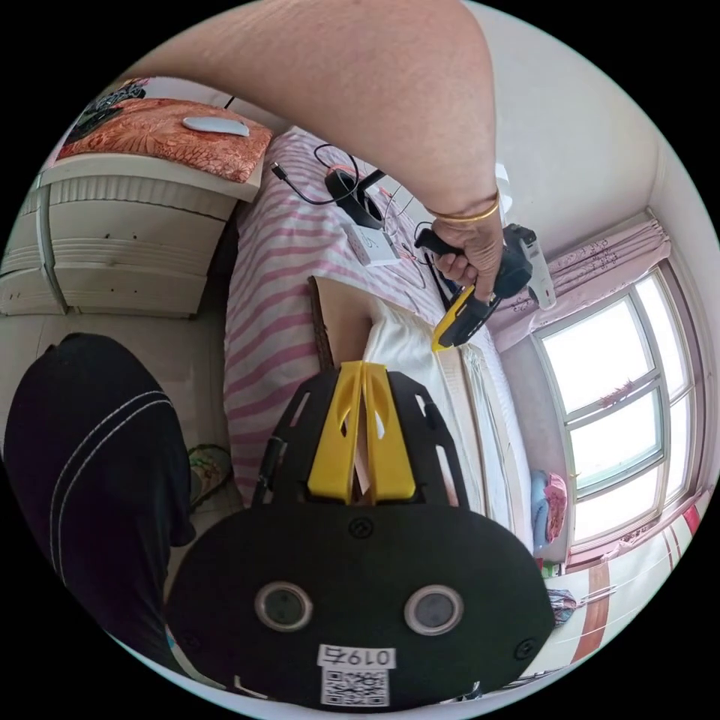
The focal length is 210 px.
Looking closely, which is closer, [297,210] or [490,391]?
[297,210]

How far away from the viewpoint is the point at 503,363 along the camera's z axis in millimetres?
2478

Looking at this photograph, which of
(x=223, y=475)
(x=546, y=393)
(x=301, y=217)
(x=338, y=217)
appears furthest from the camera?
(x=546, y=393)

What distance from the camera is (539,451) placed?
2104 mm

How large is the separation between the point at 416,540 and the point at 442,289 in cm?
112.9

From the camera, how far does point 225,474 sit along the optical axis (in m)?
0.68

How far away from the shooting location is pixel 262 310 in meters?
0.32

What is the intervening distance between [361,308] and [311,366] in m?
0.14

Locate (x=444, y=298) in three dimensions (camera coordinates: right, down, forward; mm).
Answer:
(419, -334, 973)

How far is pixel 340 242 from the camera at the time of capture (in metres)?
0.40

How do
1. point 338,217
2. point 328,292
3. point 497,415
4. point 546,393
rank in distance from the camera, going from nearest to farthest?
point 328,292 → point 338,217 → point 497,415 → point 546,393

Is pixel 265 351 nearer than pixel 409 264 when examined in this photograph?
Yes

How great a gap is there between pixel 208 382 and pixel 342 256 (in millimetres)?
848

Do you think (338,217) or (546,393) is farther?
(546,393)

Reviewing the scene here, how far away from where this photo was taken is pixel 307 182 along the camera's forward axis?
1.359 ft

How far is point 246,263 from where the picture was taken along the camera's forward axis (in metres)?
0.40

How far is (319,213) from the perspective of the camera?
0.40 metres

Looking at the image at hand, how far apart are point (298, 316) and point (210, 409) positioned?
802 mm

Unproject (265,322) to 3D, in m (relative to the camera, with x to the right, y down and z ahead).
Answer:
(-0.149, -0.069, 0.312)

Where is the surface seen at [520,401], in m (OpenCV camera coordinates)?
(2.160, 0.474, 2.344)

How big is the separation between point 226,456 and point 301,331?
76.1cm

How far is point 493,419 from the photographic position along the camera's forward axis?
963 millimetres

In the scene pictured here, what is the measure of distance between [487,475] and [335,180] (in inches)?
40.79
